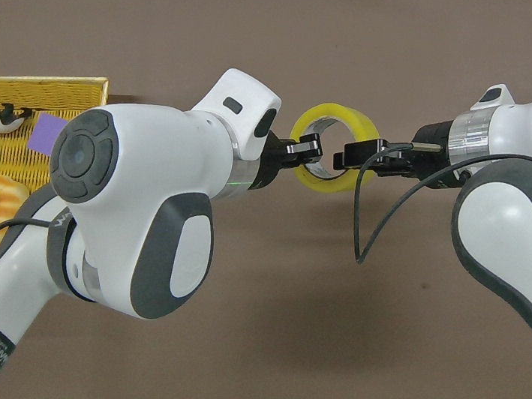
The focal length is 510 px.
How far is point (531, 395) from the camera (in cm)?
82.7
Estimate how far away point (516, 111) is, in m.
0.497
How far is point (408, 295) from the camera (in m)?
0.850
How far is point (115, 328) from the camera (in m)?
0.825
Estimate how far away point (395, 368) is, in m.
0.829
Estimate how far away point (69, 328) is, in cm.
82.2
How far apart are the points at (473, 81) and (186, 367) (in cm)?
67.5
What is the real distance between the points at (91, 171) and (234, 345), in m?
0.548
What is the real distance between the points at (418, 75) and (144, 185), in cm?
60.0
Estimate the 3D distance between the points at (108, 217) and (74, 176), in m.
0.039
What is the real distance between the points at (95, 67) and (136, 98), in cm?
9.0
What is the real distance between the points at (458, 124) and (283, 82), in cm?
42.9
